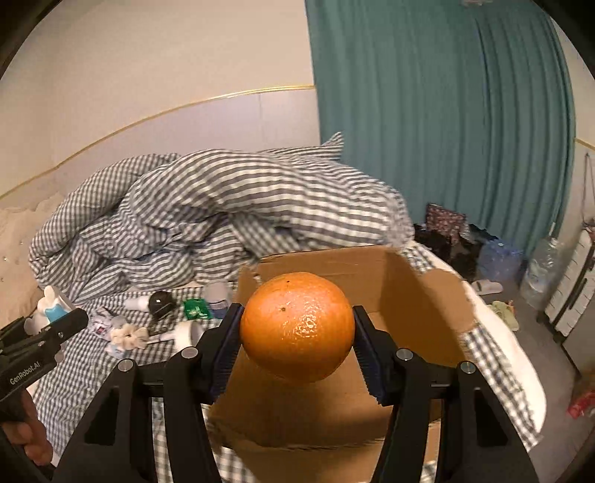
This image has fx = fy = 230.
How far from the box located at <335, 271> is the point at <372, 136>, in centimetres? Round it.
133 centimetres.
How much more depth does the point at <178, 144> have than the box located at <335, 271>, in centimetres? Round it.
77 centimetres.
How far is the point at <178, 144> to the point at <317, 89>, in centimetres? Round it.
89 centimetres.
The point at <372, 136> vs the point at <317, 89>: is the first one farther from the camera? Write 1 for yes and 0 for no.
1
